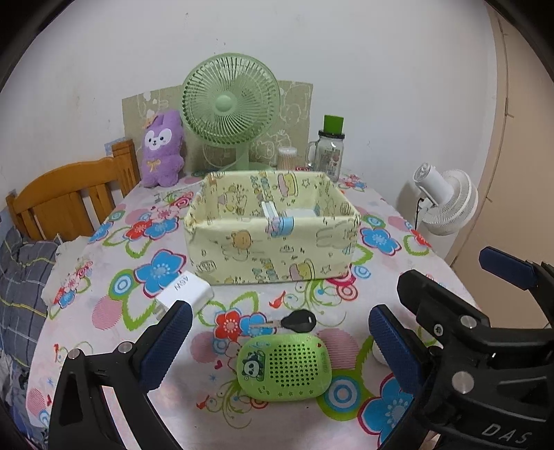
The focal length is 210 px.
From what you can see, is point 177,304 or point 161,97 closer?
point 177,304

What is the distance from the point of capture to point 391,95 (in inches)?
21.32

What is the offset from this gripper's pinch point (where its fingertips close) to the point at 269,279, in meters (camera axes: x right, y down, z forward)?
(-0.012, 0.012, 0.135)

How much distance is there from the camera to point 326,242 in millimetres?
239

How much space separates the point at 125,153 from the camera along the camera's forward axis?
0.49m

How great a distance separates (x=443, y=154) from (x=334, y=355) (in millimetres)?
1008

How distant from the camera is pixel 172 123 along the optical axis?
474mm

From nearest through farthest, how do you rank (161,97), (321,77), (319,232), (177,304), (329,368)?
(177,304), (329,368), (319,232), (161,97), (321,77)

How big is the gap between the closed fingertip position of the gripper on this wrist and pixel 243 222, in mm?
102

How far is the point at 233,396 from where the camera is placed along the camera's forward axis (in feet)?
0.52

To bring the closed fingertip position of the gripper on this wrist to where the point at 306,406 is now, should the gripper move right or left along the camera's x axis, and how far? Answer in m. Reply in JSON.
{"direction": "right", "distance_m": 0.026}

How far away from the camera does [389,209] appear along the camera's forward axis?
471mm

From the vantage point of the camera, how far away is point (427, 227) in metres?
0.69

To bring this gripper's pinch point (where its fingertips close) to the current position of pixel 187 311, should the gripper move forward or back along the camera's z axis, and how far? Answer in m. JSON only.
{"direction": "back", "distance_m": 0.025}

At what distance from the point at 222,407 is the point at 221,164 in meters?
0.64

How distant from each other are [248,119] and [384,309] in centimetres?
41.1

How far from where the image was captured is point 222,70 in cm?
30.7

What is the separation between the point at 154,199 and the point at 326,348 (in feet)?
1.64

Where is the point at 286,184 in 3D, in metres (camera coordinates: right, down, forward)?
(0.012, -0.096, 0.345)

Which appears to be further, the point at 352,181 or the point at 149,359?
the point at 352,181

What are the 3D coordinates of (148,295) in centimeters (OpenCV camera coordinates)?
(-17.7, 7.2, 24.3)

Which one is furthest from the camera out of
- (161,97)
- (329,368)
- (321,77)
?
(321,77)

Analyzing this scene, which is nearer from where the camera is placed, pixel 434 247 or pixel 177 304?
pixel 177 304

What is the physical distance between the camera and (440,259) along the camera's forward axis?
328 millimetres

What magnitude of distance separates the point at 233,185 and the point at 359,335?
28.6 cm

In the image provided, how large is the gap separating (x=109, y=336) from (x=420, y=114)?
1070 millimetres

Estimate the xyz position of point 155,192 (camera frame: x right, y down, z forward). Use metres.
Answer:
(-0.332, -0.133, 0.496)
